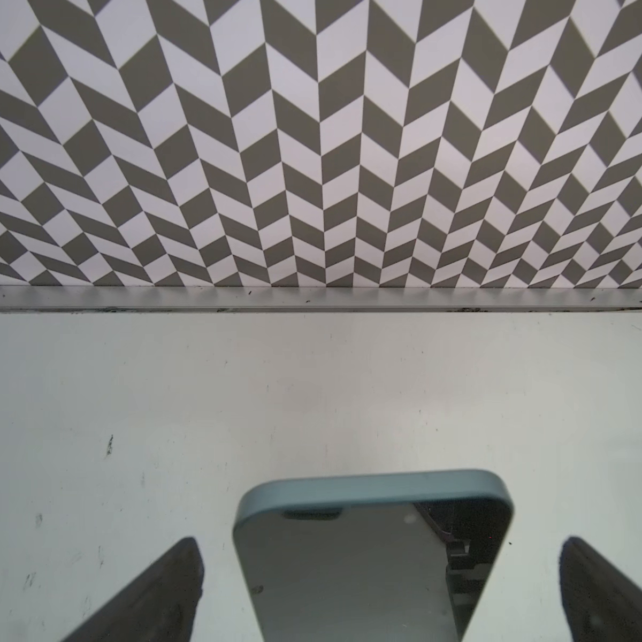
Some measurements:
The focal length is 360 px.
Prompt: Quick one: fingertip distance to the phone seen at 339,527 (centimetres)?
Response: 1.1 cm

